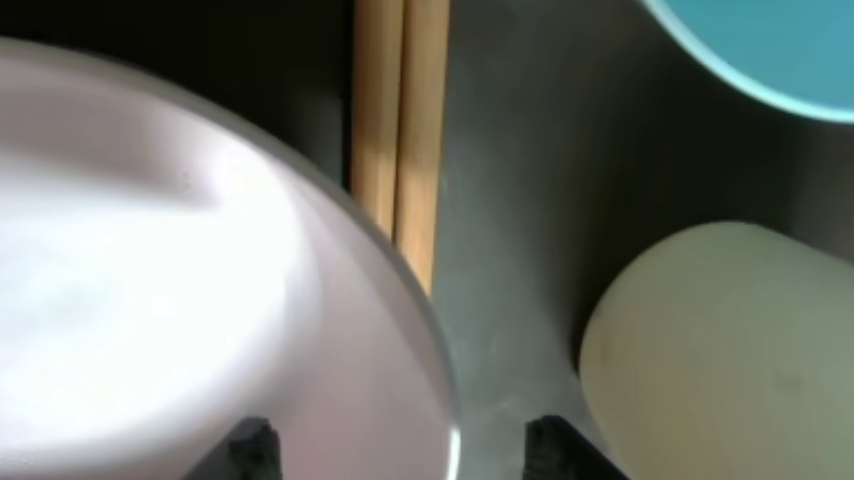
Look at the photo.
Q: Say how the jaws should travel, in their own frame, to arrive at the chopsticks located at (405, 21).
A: 0.3cm right, 4.6cm up and 4.8cm forward
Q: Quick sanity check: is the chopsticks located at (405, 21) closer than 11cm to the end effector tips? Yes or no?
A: Yes
